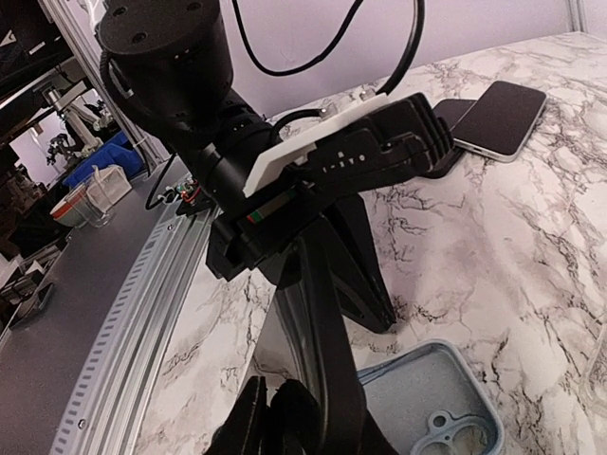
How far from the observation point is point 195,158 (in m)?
0.185

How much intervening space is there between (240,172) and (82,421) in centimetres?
27.2

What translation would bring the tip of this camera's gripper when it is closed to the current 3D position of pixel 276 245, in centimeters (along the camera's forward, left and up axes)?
(5.6, 1.0, 4.2)

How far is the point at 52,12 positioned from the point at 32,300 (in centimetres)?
62.4

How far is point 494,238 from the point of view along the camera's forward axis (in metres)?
0.198

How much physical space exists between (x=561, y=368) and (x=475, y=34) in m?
0.632

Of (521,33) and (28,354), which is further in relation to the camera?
(521,33)

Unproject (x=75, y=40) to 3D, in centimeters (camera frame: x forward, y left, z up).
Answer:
(53.4, 49.2, 41.3)

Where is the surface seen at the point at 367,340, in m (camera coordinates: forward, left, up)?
(0.188, -0.044, -0.070)

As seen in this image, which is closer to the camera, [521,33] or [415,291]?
[415,291]

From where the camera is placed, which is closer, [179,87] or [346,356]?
[346,356]

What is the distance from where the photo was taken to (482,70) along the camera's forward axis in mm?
410

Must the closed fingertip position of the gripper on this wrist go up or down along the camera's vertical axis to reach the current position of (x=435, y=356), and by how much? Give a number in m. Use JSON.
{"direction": "down", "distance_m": 0.021}

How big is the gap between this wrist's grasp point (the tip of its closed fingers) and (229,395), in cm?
12.7

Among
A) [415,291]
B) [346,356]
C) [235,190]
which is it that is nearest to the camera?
[346,356]

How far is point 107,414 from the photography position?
218 millimetres

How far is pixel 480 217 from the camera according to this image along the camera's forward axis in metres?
0.217

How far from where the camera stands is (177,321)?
27.5cm

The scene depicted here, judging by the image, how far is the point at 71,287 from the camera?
1.468 ft

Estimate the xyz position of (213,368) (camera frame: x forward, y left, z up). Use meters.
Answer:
(0.218, 0.059, -0.104)

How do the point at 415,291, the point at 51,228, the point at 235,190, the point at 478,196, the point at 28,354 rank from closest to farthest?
the point at 235,190
the point at 415,291
the point at 478,196
the point at 28,354
the point at 51,228

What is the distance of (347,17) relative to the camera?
51.0 centimetres

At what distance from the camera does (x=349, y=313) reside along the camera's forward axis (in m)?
0.186

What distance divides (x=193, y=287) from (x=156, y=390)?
109 mm

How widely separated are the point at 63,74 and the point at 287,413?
3.204 feet

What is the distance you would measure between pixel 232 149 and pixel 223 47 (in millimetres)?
57

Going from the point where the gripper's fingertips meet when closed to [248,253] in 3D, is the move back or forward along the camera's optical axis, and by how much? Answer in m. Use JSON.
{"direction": "forward", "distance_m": 0.055}
